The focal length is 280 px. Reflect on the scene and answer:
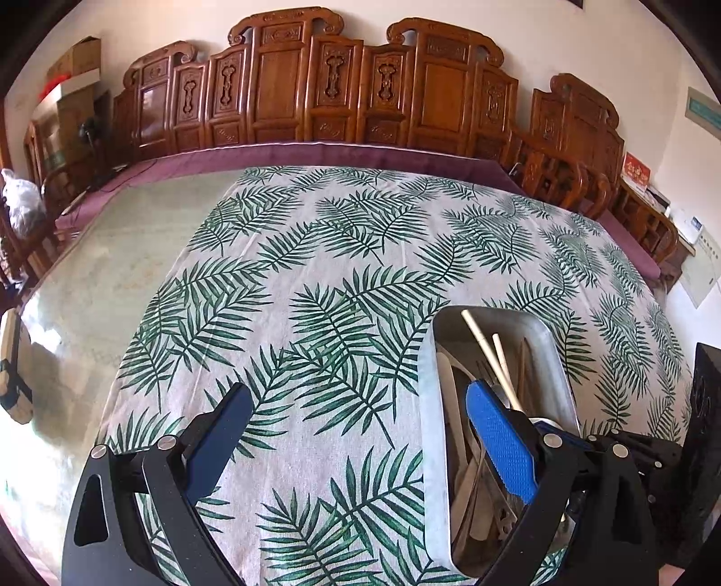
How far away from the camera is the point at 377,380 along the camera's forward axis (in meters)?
0.234

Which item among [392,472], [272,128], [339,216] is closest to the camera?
[392,472]

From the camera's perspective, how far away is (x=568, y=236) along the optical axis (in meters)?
0.460

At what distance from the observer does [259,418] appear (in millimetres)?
201

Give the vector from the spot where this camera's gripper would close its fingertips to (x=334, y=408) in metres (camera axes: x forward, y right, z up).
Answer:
(0.083, -0.021, -0.048)

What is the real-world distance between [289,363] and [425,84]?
47.40 inches

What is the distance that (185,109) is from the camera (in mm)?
876

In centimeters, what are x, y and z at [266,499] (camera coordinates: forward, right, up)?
(15.9, -6.9, -14.0)

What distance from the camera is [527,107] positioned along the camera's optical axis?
874mm

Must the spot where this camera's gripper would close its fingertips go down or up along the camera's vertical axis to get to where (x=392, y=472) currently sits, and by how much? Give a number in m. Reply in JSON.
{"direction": "down", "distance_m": 0.090}

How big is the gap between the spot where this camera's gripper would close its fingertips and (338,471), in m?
0.102

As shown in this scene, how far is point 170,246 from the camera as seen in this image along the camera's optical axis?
1.101ft

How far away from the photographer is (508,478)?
0.232ft

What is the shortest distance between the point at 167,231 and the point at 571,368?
60.6 centimetres

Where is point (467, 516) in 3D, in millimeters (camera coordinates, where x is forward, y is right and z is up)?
(142, 75, -146)

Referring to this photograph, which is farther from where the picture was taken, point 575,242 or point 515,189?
point 515,189

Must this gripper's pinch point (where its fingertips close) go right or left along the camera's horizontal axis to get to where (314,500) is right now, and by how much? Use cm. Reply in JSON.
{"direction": "left", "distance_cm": 3.3}

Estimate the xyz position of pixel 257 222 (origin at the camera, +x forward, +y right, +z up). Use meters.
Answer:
(0.378, -0.152, 0.125)

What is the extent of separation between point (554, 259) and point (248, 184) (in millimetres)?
578

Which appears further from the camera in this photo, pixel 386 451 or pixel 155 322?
pixel 155 322

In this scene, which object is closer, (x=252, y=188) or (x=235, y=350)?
(x=235, y=350)

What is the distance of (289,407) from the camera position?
210mm

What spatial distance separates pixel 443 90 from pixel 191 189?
105.2 centimetres

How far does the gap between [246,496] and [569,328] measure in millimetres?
398

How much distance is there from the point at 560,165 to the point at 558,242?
492mm

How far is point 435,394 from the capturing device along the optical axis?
177 mm

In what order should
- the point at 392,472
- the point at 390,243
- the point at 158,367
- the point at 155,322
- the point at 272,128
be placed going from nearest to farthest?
the point at 392,472, the point at 158,367, the point at 155,322, the point at 390,243, the point at 272,128
